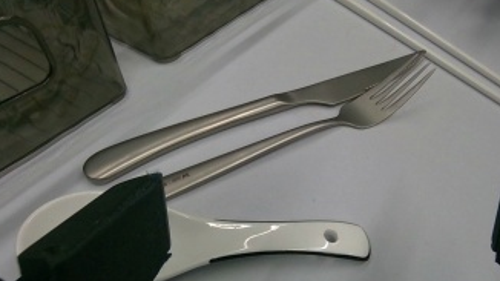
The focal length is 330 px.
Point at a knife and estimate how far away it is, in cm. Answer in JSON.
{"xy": [114, 160], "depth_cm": 16.6}
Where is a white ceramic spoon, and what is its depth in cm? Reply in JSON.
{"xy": [209, 240], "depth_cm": 14.4}
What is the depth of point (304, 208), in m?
0.161
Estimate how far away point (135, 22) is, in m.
0.204
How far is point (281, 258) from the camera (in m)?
0.144
